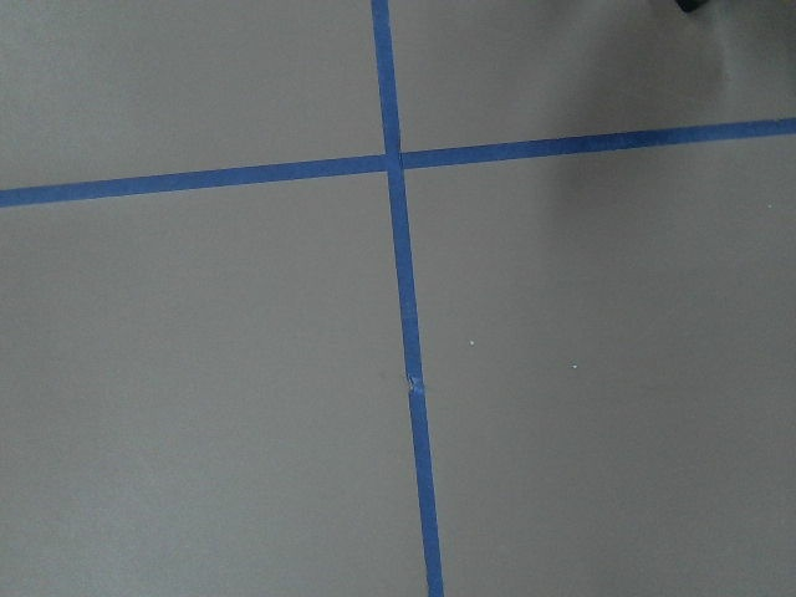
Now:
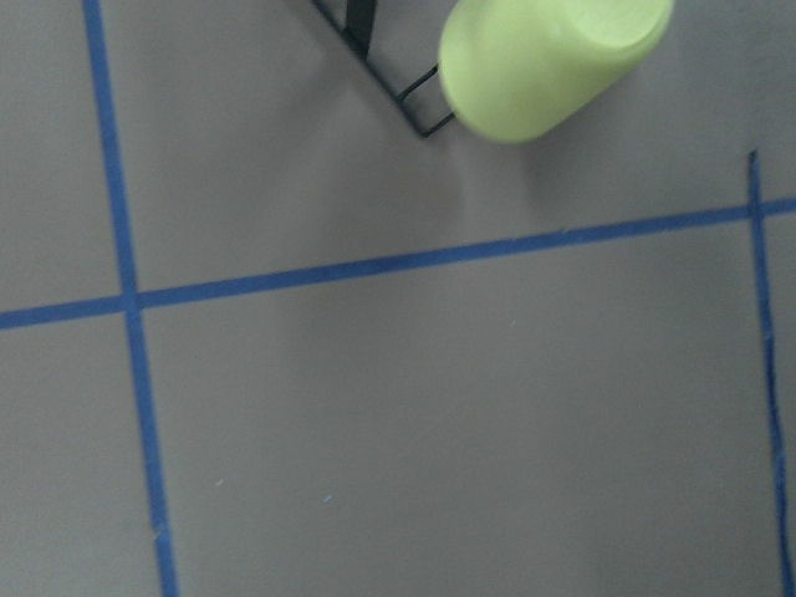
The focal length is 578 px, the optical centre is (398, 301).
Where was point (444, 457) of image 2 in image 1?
[686, 338]
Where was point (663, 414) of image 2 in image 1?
out of view
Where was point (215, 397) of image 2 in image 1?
[469, 260]
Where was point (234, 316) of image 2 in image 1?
[492, 182]
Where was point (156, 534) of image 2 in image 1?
[410, 386]
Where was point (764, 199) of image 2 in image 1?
out of view
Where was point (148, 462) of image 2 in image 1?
[403, 318]
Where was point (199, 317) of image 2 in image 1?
[459, 181]
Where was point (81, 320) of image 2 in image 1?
[350, 177]
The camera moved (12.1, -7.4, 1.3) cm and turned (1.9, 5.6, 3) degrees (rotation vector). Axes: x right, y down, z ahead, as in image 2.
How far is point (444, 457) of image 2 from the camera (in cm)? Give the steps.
In image 1: (686, 338)
Lens distortion: small
Corrected for the turn = (686, 338) rotated by (-1.9, -5.6, -3) degrees = (621, 342)
Parallax in x = 621 - 444 = 177 px
Pixels from centre = 621 - 398 = 223 px
Depth = (focal length * move right - pixels from centre * move ahead) / parallax = (578 * 12.1 - 223 * 1.3) / 177 = (6993.8 - 289.9) / 177 = 6703.9 / 177 = 37.9 cm
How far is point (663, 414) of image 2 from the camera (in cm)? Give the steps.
In image 1: out of view, so can't triangulate
Estimated depth ≈ 40.1 cm
